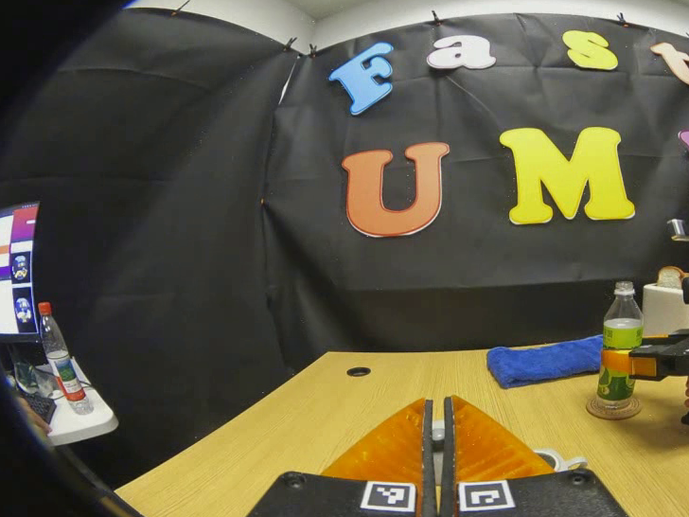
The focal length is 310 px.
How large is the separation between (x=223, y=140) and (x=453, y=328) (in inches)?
35.65

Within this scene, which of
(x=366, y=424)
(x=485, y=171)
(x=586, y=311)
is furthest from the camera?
(x=485, y=171)

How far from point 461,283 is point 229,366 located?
2.216ft

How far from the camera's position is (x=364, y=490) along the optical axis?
2.42 inches

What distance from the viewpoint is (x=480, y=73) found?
2.303 feet

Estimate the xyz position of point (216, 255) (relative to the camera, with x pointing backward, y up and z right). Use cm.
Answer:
(-79.4, 1.5, -36.3)

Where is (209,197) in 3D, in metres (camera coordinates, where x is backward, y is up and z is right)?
(-0.790, 0.194, -0.396)

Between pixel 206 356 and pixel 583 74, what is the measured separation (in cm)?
141.4

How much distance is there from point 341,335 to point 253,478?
61.0 cm

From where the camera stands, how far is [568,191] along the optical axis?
22.33 inches

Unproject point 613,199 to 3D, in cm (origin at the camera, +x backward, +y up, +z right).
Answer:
(-50.2, 18.4, 62.9)

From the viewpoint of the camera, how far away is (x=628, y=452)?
5.90 inches

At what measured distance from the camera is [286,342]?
0.895m

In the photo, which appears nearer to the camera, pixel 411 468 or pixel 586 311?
pixel 411 468

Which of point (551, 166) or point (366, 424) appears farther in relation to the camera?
point (551, 166)

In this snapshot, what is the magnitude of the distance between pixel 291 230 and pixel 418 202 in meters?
0.380

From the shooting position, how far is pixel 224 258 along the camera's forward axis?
0.812 m

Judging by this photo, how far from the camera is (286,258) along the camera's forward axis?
92.1cm

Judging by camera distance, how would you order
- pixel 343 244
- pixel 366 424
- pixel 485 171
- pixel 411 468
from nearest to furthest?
pixel 411 468 → pixel 366 424 → pixel 485 171 → pixel 343 244

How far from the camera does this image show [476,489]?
2.14 inches

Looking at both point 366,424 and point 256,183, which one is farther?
point 256,183

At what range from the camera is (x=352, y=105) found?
0.906m

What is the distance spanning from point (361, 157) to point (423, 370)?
0.682m
